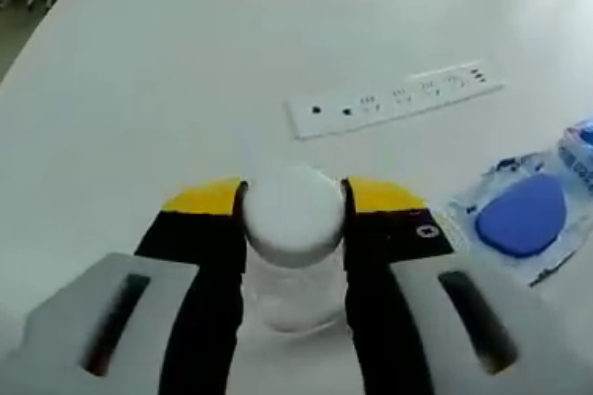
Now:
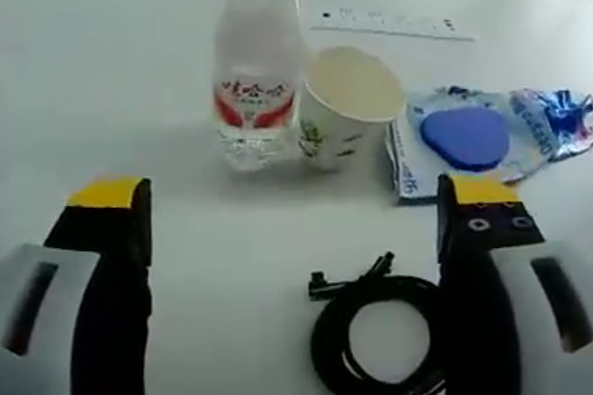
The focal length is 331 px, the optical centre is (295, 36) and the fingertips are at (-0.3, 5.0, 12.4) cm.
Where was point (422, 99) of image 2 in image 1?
[472, 193]
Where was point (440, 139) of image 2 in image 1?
[498, 233]
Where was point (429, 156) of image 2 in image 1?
[489, 257]
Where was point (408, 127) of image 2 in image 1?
[461, 232]
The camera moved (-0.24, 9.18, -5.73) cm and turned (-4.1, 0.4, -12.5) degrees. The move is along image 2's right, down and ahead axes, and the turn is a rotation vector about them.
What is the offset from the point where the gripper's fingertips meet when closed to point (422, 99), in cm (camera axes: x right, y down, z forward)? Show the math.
Same point in image 1: (472, 193)
Lens distortion: too large to triangulate
Depth by eye ≈ 31.2 cm
Right of the camera ≈ 12.8 cm
Down from the camera ≈ 6.4 cm
From the fingertips = (right, down, depth) − fingertips = (12.8, 6.4, 31.2) − (-0.3, 5.0, 12.4) = (13.1, 1.4, 18.8) cm
Between the fingers? no
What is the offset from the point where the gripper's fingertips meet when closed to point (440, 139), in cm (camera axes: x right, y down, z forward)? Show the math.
Same point in image 1: (498, 233)
Lens distortion: too large to triangulate
Depth by eye ≈ 27.2 cm
Right of the camera ≈ 13.4 cm
Down from the camera ≈ 9.5 cm
From the fingertips = (right, down, depth) − fingertips = (13.4, 9.5, 27.2) − (-0.3, 5.0, 12.4) = (13.7, 4.5, 14.8) cm
Between the fingers? no
